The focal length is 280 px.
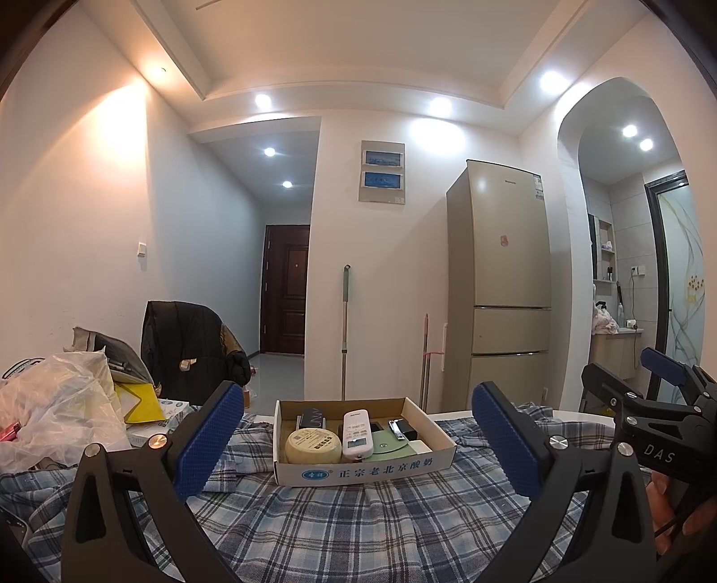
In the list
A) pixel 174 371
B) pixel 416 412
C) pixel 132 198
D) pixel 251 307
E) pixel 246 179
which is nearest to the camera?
pixel 416 412

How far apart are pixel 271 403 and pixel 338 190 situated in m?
1.87

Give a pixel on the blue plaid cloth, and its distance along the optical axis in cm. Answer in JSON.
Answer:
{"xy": [359, 529], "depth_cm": 20.6}

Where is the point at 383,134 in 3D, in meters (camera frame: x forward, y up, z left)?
(1.795, 1.268, -0.190)

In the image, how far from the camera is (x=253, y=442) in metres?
0.34

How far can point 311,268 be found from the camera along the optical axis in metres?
1.79

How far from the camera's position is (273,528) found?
0.19 meters

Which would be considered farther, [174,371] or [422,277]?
[422,277]

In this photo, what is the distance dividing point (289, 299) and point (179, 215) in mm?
2551

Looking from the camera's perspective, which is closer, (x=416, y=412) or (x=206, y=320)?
(x=416, y=412)

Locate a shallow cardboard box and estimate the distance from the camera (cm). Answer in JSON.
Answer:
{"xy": [359, 470], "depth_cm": 28.5}

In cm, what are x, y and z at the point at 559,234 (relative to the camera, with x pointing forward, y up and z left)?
(146.3, 46.5, -137.2)

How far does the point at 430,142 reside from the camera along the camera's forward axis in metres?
1.80

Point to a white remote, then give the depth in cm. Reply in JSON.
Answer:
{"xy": [357, 429], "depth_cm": 35.5}

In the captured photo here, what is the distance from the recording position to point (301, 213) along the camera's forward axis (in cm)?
438.1

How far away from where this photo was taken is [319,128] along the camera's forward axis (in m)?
1.99

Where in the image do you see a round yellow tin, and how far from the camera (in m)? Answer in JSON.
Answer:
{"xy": [313, 444], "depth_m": 0.301}

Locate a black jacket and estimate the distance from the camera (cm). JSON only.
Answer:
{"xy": [188, 354], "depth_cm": 125.2}

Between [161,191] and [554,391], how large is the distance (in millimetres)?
3244

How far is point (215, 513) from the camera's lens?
0.20 metres

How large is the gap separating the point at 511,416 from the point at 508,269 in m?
1.43

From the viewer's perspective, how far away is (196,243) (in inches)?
91.59

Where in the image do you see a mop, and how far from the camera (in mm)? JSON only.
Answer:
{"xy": [344, 332], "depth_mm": 1757}
